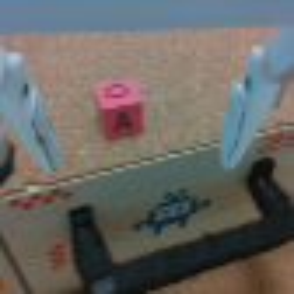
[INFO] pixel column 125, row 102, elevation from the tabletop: 1.4 in
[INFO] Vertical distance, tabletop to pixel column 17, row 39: 0.0 in
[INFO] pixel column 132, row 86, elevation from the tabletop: 1.4 in
